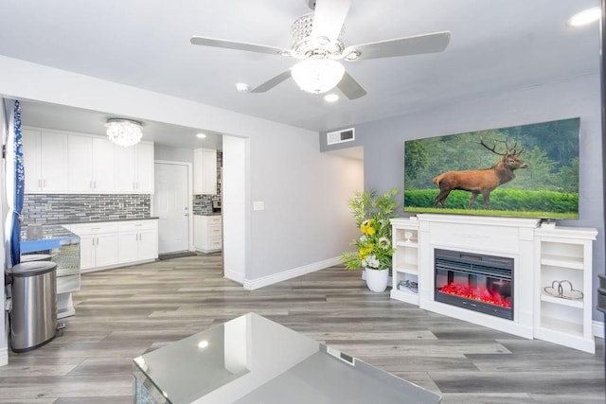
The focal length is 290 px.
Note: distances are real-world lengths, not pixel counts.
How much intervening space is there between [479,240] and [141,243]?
543cm

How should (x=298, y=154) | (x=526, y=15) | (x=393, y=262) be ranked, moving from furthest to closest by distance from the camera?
(x=298, y=154) > (x=393, y=262) > (x=526, y=15)

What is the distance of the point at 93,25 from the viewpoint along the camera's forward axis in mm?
1885

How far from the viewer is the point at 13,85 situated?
2.28 metres

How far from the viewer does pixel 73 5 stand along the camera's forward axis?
67.1 inches

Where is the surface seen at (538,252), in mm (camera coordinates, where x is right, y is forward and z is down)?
(2186, 2682, 466)

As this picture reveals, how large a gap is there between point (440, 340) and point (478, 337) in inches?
15.2

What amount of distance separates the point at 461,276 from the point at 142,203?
567cm

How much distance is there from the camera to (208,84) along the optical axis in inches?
111

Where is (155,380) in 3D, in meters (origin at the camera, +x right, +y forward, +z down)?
(-0.78, 1.54, 0.95)

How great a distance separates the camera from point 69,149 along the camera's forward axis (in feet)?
15.6

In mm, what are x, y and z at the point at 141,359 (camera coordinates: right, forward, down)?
(-958, 1714, 933)

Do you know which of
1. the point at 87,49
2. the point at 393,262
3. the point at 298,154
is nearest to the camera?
the point at 87,49

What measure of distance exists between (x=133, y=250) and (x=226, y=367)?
446 cm

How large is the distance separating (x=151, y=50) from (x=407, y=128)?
9.95 ft

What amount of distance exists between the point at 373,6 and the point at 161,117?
236cm

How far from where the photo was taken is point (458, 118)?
3.39 meters

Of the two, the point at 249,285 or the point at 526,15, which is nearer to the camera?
the point at 526,15

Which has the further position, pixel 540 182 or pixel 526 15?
pixel 540 182

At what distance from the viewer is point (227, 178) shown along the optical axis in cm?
450

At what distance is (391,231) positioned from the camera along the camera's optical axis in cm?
388

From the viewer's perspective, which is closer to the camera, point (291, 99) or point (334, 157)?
point (291, 99)

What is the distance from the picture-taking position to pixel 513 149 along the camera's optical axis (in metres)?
2.96
